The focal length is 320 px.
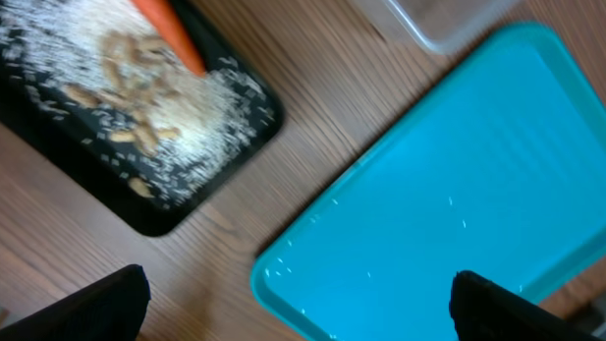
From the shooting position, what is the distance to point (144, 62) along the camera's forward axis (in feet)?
0.95

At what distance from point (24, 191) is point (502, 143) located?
50.8 centimetres

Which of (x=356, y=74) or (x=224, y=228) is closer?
(x=356, y=74)

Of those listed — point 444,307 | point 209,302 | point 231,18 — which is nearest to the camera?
point 231,18

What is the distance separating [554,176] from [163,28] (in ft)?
1.44

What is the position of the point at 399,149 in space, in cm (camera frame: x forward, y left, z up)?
(34.0, -10.2, 2.2)

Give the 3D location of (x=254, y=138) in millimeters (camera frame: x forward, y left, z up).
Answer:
(324, 49, 33)

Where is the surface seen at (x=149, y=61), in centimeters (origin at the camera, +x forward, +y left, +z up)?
(29.0, 14.1, 10.0)

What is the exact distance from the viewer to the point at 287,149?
0.33 m

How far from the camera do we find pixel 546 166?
1.186 ft

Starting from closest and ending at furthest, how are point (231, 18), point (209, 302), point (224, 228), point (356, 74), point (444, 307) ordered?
point (231, 18) → point (356, 74) → point (224, 228) → point (209, 302) → point (444, 307)

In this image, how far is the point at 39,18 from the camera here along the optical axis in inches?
10.79

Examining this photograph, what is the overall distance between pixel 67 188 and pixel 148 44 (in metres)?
0.17

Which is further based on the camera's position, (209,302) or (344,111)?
(209,302)

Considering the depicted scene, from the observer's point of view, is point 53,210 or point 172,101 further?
point 53,210

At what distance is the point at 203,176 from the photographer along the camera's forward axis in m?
0.33

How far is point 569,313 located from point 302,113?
464 mm

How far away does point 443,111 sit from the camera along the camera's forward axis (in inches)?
13.05

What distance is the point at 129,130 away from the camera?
309 millimetres

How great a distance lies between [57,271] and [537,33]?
1.850ft

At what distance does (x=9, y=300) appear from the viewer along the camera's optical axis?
35.8 centimetres

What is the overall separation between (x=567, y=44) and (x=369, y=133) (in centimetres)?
21.7

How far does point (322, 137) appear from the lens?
1.090ft
